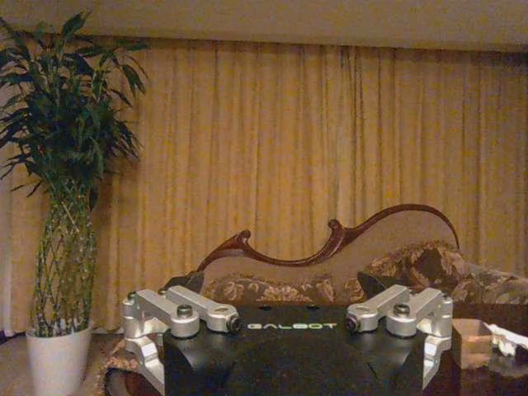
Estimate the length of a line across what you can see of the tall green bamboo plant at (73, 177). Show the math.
Actual span ≈ 173.0 cm
Endpoints: (73, 17), (73, 331)
Span in the image = 331 - 17 = 314 px
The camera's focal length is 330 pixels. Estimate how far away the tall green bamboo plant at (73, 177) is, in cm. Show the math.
Depth = focal length * actual span / span in the image = 330 * 173.0 / 314 = 181.8 cm
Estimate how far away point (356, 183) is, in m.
2.577
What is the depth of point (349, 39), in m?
2.443
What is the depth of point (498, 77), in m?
2.678
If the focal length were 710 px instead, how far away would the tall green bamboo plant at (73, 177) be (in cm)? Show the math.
Depth = focal length * actual span / span in the image = 710 * 173.0 / 314 = 391.2 cm
